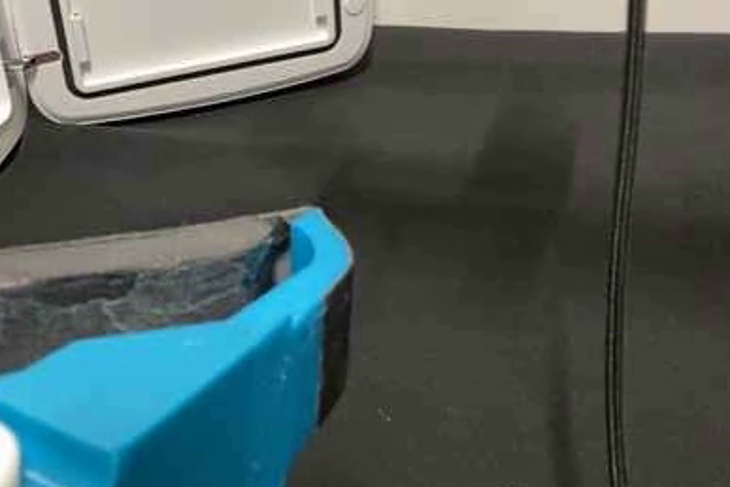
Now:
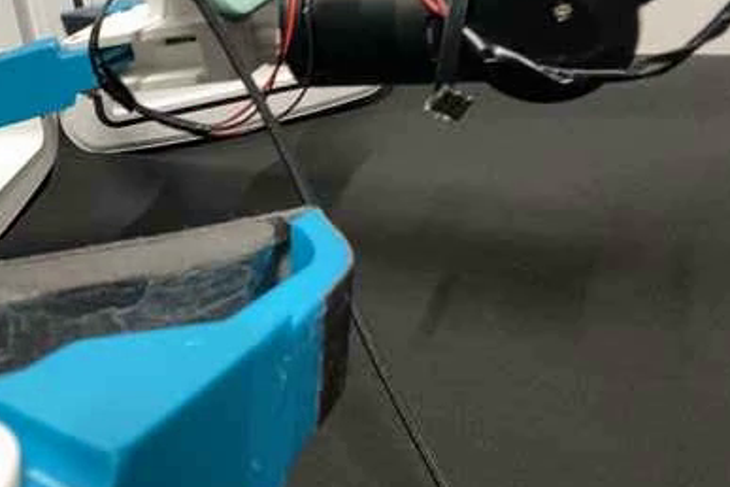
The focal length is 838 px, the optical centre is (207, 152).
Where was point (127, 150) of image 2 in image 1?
[98, 122]
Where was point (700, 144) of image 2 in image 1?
[674, 119]
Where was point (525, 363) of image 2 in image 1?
[496, 331]
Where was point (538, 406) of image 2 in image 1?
[508, 373]
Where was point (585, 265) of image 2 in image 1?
[558, 235]
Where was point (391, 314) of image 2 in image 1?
[362, 283]
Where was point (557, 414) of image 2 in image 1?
[527, 381]
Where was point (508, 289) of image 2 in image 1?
[480, 259]
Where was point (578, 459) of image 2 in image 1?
[547, 425]
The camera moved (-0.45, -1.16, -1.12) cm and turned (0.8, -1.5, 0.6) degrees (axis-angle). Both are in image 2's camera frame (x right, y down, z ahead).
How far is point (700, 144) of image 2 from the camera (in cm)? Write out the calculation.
Same point in image 1: (674, 119)
Lens distortion: too large to triangulate
Depth ~ 52.7 cm
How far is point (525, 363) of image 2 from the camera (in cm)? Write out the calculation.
Same point in image 1: (496, 331)
Lens distortion: small
Without the rotation = (496, 331) rotated by (-0.8, 1.5, -0.6) degrees = (524, 342)
Parallax in y = 342 - 363 = -21 px
Pixels from centre = 342 - 152 = 190 px
Depth = (focal length * move down - pixels from centre * move ahead) / parallax = (838 * (-1.16) - 190 * (-1.12)) / (-21) = (-972.08 - (-212.8)) / (-21) = -759.28 / (-21) = 36.2 cm
